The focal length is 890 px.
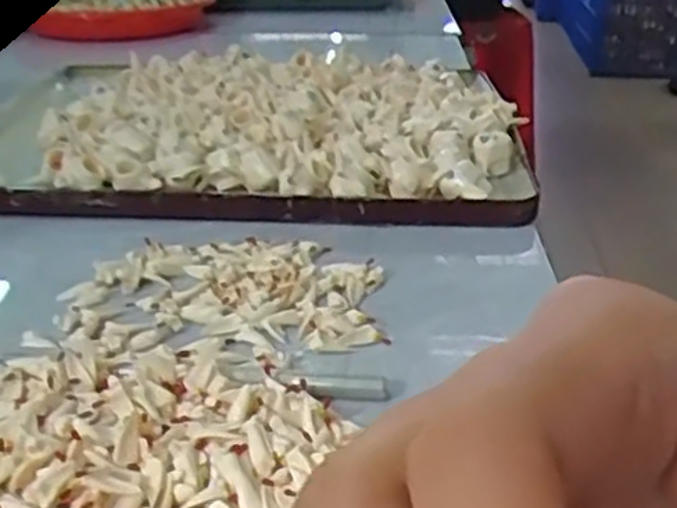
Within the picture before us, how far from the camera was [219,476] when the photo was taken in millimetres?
234

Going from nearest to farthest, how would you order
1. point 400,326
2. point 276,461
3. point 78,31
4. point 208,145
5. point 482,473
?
point 482,473 < point 276,461 < point 400,326 < point 208,145 < point 78,31

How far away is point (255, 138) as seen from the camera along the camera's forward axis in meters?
0.444

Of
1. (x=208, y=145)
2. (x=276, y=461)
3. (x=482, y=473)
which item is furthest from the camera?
(x=208, y=145)

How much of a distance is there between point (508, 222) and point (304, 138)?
109 millimetres

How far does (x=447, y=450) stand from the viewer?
3.98 inches

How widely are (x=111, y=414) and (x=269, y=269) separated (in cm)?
10.2

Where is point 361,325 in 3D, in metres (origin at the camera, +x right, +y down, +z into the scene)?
(0.008, 0.025, 0.313)

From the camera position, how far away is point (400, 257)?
372 millimetres

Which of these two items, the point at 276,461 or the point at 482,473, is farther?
the point at 276,461

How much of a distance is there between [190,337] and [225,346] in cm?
1.6

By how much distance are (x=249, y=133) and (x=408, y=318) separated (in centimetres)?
16.8

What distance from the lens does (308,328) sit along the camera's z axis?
0.310 m

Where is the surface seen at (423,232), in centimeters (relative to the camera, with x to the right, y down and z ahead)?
(3.7, -0.9, 39.1)

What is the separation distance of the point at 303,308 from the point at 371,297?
29mm

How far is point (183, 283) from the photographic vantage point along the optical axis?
0.353 metres

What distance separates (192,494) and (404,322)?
11.9 centimetres

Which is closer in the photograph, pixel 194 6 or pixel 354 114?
pixel 354 114

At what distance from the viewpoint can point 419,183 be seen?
0.408 m

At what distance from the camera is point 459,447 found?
10.0 centimetres

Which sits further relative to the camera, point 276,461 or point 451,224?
point 451,224

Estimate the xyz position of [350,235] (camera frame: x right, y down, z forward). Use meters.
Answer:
(0.005, -0.008, 0.398)

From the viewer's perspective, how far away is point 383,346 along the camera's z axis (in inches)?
12.07
